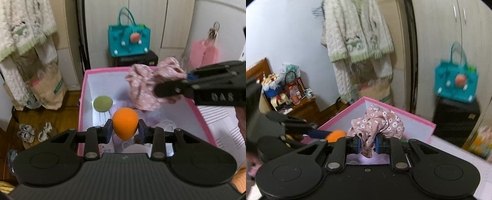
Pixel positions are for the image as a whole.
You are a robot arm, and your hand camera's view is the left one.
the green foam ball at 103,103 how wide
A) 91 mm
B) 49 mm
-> B
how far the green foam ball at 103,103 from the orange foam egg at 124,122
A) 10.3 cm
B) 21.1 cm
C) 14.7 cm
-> C
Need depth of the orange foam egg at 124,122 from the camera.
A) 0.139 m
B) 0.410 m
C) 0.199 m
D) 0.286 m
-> A
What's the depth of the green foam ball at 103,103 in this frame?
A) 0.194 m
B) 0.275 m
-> B
